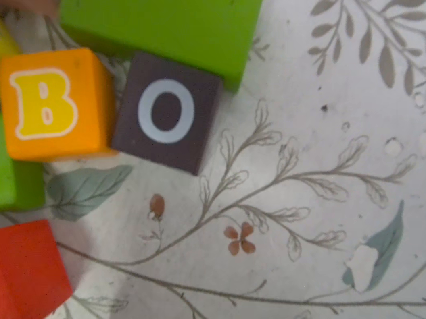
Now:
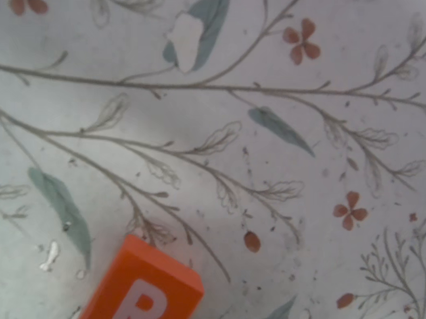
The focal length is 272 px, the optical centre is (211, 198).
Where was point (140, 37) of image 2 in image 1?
[324, 266]
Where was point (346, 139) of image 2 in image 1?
out of view
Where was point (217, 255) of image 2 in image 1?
out of view
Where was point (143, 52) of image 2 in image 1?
[326, 278]
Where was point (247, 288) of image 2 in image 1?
out of view
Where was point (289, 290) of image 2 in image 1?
out of view
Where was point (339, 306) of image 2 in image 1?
out of view
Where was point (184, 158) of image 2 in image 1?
out of view
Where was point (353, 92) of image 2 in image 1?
out of view
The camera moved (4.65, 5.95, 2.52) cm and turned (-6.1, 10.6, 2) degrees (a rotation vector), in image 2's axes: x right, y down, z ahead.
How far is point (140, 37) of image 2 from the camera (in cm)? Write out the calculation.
In image 1: (324, 266)
Lens distortion: small, but non-square pixels can throw off triangulation
Estimated depth ≈ 8.7 cm
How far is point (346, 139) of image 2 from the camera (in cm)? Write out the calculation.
In image 1: out of view, so can't triangulate
Estimated depth ≈ 10.5 cm
